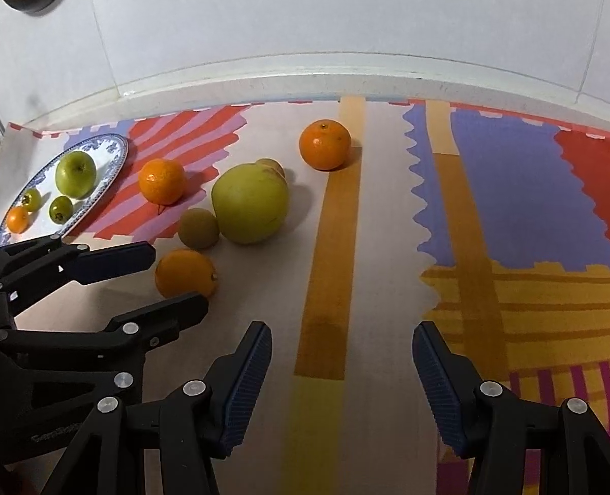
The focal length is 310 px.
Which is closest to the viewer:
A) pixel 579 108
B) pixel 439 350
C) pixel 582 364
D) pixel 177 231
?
pixel 439 350

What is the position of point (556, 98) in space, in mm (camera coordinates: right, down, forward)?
(270, -167, 231)

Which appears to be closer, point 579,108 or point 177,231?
point 177,231

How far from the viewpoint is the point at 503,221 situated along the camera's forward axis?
7.49 inches

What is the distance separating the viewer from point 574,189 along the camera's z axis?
0.202 metres

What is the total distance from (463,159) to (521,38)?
0.515 ft

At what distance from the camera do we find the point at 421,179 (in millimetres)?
225

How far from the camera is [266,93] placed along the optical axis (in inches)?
12.14

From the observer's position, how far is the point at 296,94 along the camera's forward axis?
0.303 metres

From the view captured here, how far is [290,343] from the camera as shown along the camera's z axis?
157 millimetres

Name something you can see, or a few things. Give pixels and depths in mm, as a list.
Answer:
- colourful mat (516, 225): 187 mm

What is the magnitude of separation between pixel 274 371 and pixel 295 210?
112mm

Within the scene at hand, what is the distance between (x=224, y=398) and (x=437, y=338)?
0.235 ft

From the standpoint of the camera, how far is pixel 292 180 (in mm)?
239

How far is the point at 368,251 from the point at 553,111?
27.9cm

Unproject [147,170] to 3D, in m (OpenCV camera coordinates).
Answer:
(-0.125, -0.059, 0.219)

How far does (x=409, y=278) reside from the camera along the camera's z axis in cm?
17.3

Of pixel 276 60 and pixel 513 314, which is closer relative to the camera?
pixel 513 314
